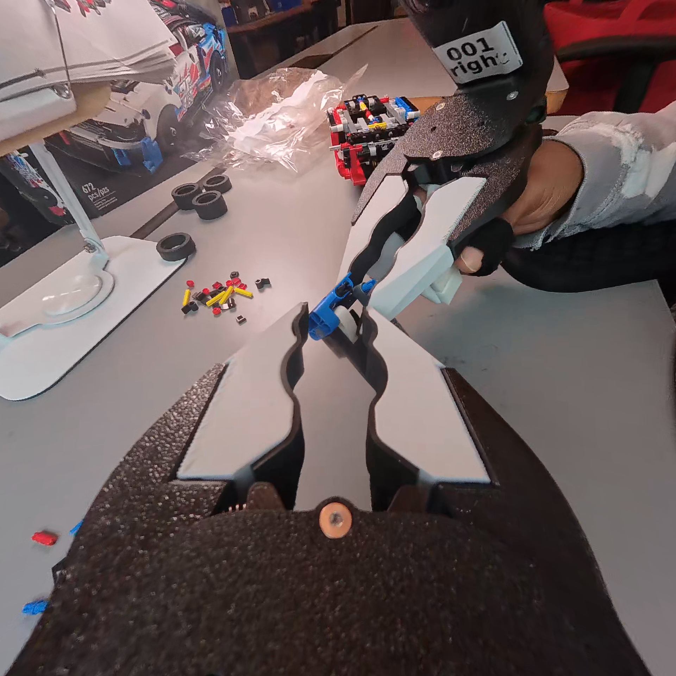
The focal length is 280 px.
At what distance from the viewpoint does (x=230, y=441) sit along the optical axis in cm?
7.0

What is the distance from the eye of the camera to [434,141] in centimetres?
17.1

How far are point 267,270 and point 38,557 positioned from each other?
281 millimetres

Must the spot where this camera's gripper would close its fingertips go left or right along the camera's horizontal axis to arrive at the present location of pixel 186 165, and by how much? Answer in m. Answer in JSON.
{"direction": "left", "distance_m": 0.289}

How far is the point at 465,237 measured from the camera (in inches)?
5.70

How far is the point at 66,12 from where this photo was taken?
0.829 feet

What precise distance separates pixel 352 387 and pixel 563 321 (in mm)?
183

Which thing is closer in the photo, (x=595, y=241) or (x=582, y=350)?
(x=582, y=350)

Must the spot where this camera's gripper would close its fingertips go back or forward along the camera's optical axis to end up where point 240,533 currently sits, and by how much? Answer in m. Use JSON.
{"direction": "back", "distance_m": 0.103}

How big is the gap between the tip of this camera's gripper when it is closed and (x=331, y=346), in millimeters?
20

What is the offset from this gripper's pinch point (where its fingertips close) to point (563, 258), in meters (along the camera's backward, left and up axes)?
(-0.100, -0.201, 0.057)

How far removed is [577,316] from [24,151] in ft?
2.202

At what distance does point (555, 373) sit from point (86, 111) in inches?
18.25

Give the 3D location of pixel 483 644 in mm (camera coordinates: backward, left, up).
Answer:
(-39, -20, -42)

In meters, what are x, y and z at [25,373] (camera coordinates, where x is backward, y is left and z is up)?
(-0.265, 0.292, -0.033)

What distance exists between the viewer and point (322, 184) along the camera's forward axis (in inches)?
17.20

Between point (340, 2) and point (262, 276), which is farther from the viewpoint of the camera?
point (340, 2)

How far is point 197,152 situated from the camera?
1.741 feet

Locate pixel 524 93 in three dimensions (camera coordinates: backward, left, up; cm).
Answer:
(-14.7, -9.6, 12.6)

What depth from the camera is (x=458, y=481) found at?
6.2cm

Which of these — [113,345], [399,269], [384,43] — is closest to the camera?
[399,269]

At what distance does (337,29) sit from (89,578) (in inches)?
201.56

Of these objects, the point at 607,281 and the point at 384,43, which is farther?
the point at 384,43

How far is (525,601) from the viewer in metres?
0.043

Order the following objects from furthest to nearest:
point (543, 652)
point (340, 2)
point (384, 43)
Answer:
point (340, 2) > point (384, 43) > point (543, 652)

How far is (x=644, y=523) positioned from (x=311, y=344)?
23.2cm

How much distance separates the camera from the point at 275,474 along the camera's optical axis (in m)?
0.069
